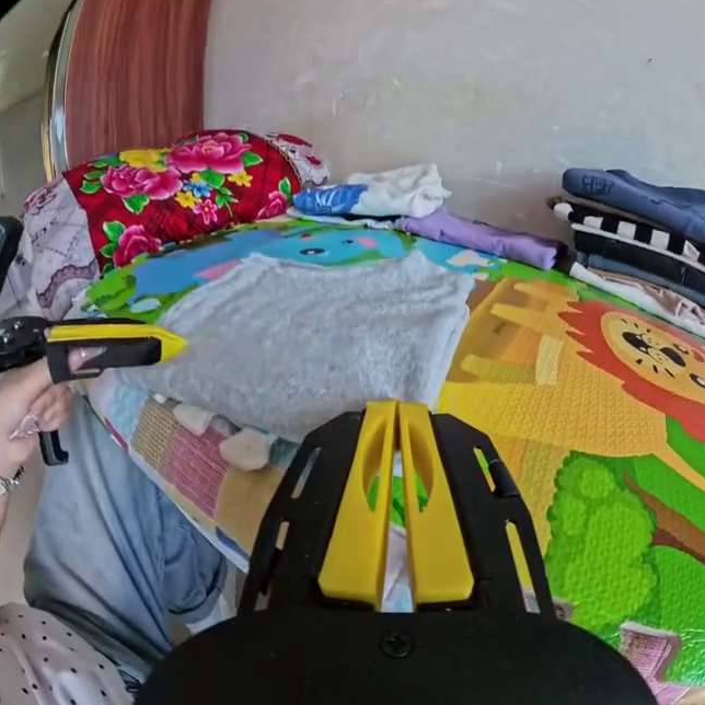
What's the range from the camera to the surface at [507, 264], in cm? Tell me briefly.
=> The surface at [507, 264] has a depth from the camera of 74.3 cm.
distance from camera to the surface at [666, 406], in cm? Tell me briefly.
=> From the lens, the surface at [666, 406] is about 26.1 cm away.
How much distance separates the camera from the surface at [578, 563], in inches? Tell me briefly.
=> The range from the camera to the surface at [578, 563] is 5.6 in.
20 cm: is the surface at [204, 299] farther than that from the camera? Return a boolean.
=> true
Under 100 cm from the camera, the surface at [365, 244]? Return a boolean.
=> true
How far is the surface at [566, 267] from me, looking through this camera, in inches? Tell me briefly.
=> The surface at [566, 267] has a depth from the camera of 29.3 in.
